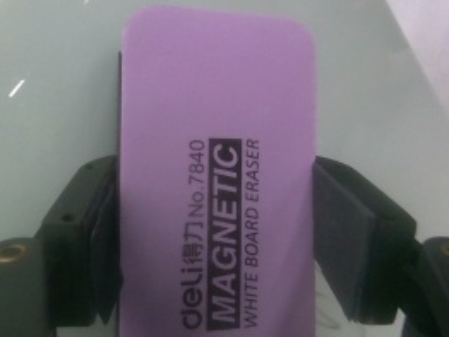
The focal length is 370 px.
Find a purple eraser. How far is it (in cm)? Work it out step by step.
Location: (218, 303)
Opposite edges: (120, 186), (311, 186)
Apparent size = 311 - 120 = 191 px
Real size ~ 4.2 cm
Depth = focal length * real size / apparent size = 370 * 4.2 / 191 = 8.1 cm
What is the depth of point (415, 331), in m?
0.065
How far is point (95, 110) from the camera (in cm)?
9.9
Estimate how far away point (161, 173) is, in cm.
7.8
